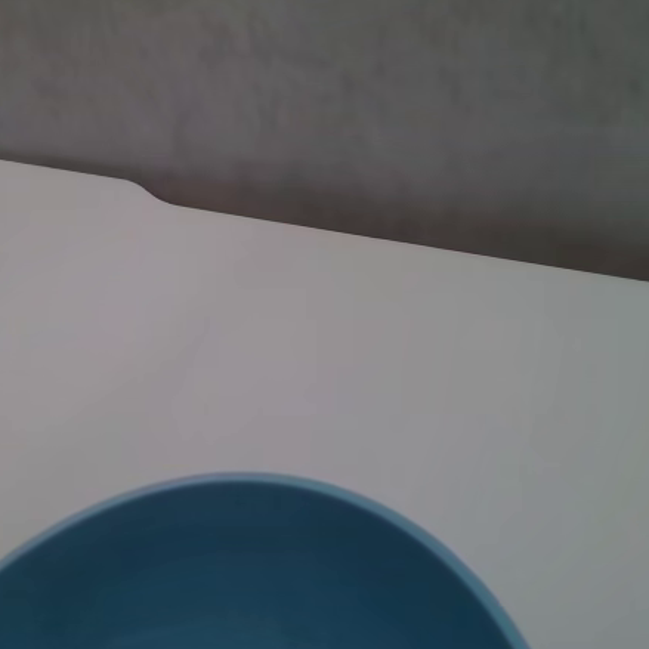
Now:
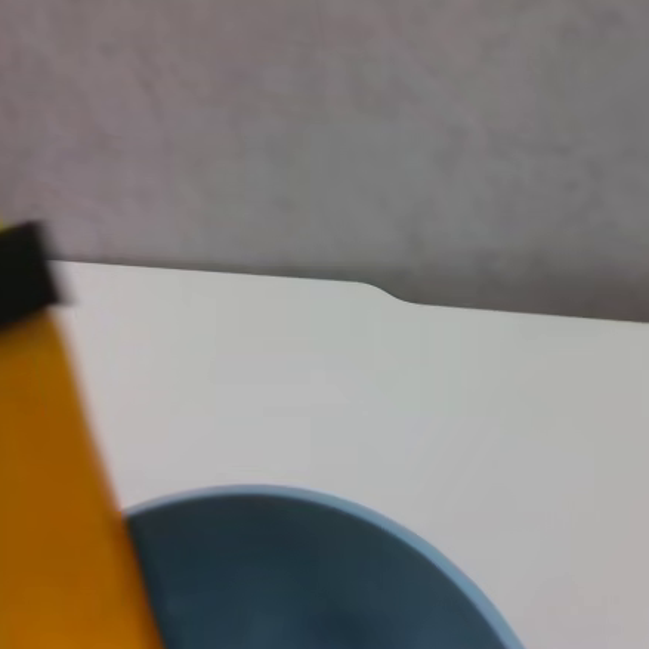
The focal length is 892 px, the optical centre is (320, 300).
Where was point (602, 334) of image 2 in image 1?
[342, 249]
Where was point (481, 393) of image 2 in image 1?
[216, 296]
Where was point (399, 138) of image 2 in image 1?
[166, 32]
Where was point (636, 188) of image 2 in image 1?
[385, 110]
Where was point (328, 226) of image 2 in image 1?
[94, 119]
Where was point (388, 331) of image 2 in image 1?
[140, 230]
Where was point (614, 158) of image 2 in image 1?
[366, 78]
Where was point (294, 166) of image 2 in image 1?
[59, 49]
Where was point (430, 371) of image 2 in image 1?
[173, 272]
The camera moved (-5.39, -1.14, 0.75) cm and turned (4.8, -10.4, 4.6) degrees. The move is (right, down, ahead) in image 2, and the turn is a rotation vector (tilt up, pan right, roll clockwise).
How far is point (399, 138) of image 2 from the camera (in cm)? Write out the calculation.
Match in image 1: (166, 32)
Lens distortion: small
Corrected for the turn = (166, 32) rotated by (-4.8, 10.4, -4.6) degrees = (314, 122)
Disparity in x = 314 - 399 = -85 px
Pixels from centre = 314 - 320 = -6 px
Depth = (focal length * move right - pixels from centre * move ahead) / disparity = (892 * (-5.39) - (-6) * 0.75) / (-85) = (-4807.88 - (-4.5)) / (-85) = -4803.38 / (-85) = 56.5 cm
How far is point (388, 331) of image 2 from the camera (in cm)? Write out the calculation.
Match in image 1: (140, 230)
Lens distortion: small
Corrected for the turn = (140, 230) rotated by (-4.8, 10.4, -4.6) degrees = (303, 314)
Disparity in x = 303 - 388 = -85 px
Pixels from centre = 303 - 320 = -17 px
Depth = (focal length * move right - pixels from centre * move ahead) / disparity = (892 * (-5.39) - (-17) * 0.75) / (-85) = (-4807.88 - (-12.75)) / (-85) = -4795.13 / (-85) = 56.4 cm
